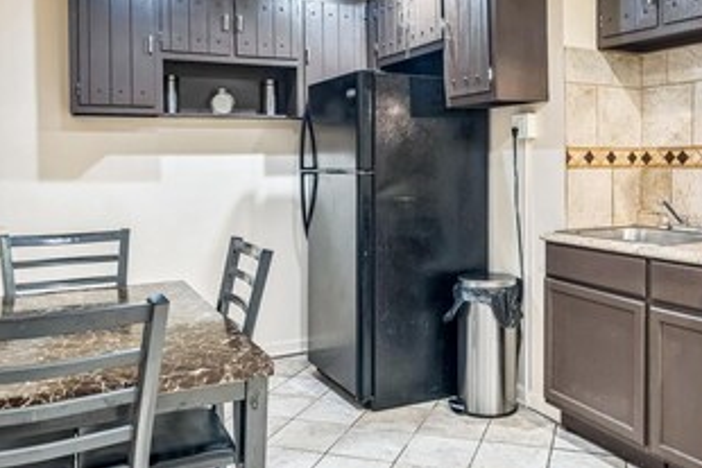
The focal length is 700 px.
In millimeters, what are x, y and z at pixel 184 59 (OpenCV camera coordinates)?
(-908, -976, 3895)

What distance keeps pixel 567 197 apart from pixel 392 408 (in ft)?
4.40

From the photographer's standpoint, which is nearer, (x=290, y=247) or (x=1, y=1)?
(x=1, y=1)

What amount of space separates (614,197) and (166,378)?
2367mm

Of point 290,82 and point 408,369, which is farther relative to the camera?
point 290,82

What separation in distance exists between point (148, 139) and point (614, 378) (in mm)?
2794

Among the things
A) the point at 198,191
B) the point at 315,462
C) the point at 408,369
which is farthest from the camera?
the point at 198,191

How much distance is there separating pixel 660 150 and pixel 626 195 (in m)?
0.27

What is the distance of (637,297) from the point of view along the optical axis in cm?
263

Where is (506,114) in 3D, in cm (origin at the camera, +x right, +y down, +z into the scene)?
(80, -62, 346)

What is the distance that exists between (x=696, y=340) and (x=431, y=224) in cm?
145

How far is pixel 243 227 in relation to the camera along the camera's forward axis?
4305mm

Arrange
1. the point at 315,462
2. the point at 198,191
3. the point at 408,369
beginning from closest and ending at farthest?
the point at 315,462, the point at 408,369, the point at 198,191

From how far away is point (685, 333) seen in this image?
2.44 meters

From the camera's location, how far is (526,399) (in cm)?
345

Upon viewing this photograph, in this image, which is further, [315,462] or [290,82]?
[290,82]

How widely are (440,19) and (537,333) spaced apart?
162 cm

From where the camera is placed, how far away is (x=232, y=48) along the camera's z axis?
3.95 m

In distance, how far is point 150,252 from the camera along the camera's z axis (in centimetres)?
412

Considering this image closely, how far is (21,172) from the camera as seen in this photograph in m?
3.85

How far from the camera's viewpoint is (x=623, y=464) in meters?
2.80

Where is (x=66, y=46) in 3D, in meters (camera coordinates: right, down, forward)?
(-1.51, -1.03, 3.85)

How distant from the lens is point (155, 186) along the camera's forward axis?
13.5ft
